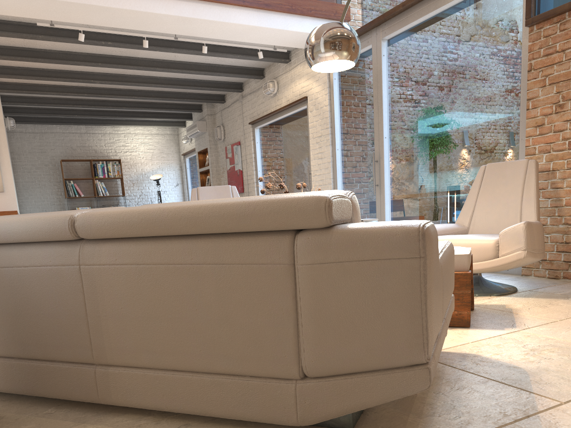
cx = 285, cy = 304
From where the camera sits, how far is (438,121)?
16.6 feet

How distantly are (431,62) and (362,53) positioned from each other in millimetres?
1223

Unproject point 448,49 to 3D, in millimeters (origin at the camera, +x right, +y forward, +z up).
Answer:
(1614, 4828, 2537)

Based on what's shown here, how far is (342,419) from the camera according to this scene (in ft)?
5.06

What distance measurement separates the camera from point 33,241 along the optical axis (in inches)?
68.6

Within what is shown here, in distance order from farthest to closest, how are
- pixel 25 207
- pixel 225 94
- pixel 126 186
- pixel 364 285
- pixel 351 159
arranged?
pixel 126 186
pixel 25 207
pixel 225 94
pixel 351 159
pixel 364 285

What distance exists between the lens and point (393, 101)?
5.60m

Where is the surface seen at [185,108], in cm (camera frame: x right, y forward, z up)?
(-210, 1019, 411)

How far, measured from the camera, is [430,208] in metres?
5.34

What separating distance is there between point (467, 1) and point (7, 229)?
15.3 ft

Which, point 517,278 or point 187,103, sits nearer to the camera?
point 517,278

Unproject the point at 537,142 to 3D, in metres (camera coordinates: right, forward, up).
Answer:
(2.10, 4.04, 1.34)

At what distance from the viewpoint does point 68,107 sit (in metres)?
9.87

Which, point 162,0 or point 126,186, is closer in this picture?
point 162,0

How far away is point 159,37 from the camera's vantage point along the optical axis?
19.3 feet

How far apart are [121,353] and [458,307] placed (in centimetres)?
183

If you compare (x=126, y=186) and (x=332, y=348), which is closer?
(x=332, y=348)

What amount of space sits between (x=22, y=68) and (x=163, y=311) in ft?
24.6

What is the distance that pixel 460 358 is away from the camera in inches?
85.7

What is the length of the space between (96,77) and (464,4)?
5.70m

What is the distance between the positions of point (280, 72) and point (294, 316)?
716cm

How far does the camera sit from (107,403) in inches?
69.5

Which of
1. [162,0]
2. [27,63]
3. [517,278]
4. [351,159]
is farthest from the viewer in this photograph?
[27,63]
